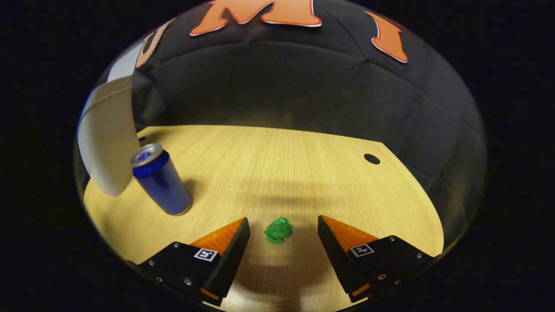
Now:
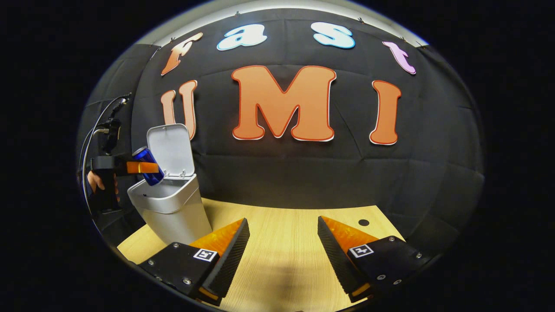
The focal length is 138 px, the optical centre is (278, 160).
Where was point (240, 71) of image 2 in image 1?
out of view
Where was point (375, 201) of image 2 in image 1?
[383, 133]
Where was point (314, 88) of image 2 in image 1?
out of view
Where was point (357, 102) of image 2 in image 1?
out of view
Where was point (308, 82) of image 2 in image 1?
out of view
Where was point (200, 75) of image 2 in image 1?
out of view
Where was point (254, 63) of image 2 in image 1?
out of view
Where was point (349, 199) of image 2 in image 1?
[352, 119]
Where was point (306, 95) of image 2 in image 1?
out of view
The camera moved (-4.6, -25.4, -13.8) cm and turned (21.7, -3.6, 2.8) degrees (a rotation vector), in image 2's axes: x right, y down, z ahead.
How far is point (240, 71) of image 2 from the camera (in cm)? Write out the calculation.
Same point in image 1: out of view, so can't triangulate
Depth by eye ≈ 42.5 cm
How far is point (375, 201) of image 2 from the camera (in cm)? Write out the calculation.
Same point in image 1: (383, 133)
Lens distortion: too large to triangulate
Depth by eye ≈ 62.8 cm
